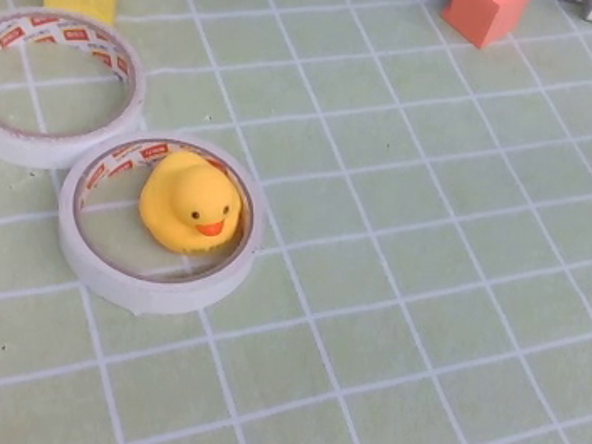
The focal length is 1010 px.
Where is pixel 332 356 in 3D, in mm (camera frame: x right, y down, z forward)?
(17, 62, 465)

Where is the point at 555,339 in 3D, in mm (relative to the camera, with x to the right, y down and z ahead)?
(128, 58, 496)

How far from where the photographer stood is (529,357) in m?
0.49

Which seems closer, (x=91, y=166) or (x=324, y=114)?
(x=91, y=166)

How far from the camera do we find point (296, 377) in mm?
455

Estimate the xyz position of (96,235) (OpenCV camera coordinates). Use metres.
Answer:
(-0.092, 0.006, 0.476)

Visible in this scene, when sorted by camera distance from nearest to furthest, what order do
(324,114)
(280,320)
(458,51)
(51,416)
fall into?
1. (51,416)
2. (280,320)
3. (324,114)
4. (458,51)

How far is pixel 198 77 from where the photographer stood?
54.9 cm

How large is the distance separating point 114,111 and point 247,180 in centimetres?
8.5

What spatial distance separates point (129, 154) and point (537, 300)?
21.5cm

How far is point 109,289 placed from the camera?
0.45 meters

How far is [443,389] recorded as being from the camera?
0.47 m

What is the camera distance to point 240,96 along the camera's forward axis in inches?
21.53

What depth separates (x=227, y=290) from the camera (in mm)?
468

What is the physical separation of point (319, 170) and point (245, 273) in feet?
0.27

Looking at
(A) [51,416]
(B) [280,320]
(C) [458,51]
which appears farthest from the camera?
(C) [458,51]

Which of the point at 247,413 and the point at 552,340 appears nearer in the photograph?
the point at 247,413

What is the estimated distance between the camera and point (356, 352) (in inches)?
18.43

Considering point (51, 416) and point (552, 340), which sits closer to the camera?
point (51, 416)

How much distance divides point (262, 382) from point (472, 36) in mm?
273

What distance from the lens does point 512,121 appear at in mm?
580

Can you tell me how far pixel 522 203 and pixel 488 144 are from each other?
0.04 m

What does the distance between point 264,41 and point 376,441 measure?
245 mm
